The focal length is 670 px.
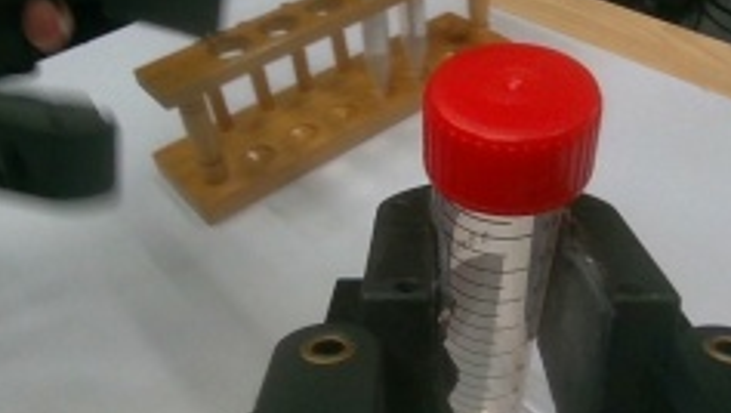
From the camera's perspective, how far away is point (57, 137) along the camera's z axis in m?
0.141

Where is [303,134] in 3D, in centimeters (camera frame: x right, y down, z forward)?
(-3.6, -4.3, 40.8)

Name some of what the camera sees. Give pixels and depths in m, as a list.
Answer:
- tube [498, 288]: 0.080 m

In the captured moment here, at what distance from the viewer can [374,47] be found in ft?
1.325

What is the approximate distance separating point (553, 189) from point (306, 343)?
29 millimetres

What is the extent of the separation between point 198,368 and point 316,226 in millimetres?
98

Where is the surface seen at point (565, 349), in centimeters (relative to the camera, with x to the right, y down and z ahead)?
(2.5, 1.8, 8.3)

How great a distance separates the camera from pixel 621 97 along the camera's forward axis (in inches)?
16.49

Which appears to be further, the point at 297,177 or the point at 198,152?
the point at 297,177

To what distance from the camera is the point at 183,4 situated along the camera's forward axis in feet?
0.747

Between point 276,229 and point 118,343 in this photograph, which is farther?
point 276,229

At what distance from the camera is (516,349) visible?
89mm

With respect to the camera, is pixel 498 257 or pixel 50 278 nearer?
pixel 498 257

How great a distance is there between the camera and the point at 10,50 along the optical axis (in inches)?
8.65

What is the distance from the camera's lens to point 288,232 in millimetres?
366

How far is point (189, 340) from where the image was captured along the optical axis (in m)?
0.321

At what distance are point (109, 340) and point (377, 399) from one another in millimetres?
296

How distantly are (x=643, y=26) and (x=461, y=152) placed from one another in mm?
523
